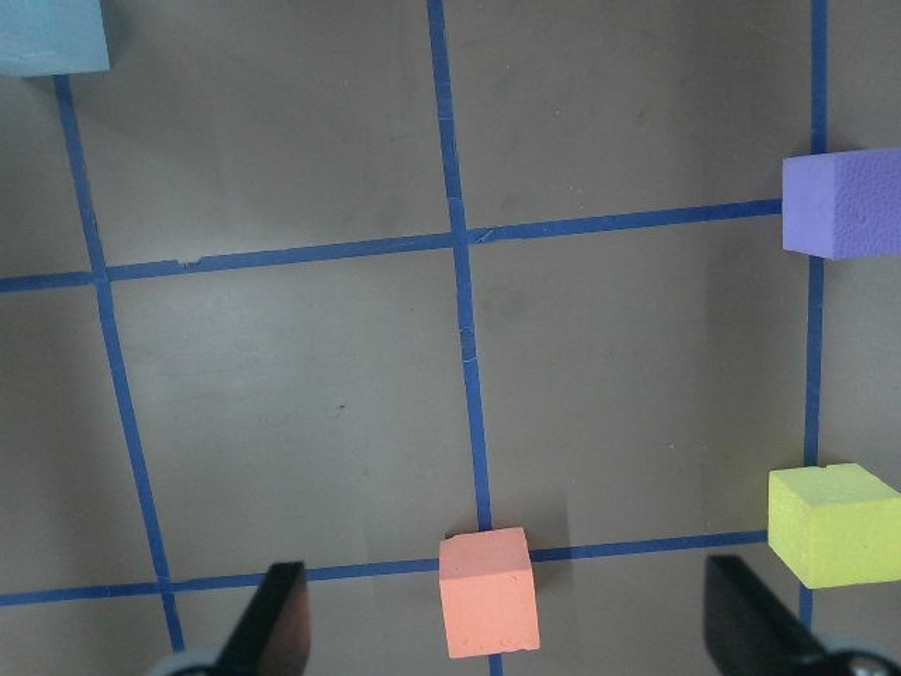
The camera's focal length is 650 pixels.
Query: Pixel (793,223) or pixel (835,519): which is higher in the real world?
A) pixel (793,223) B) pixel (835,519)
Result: B
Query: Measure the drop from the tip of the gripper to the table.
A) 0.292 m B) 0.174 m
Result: A
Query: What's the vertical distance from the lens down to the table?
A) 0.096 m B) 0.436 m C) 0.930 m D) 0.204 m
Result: B
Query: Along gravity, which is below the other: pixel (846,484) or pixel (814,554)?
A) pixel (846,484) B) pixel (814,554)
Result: A
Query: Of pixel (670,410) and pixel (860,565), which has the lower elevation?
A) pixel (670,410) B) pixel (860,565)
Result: A
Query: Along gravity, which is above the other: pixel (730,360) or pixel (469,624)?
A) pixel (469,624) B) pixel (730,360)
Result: A
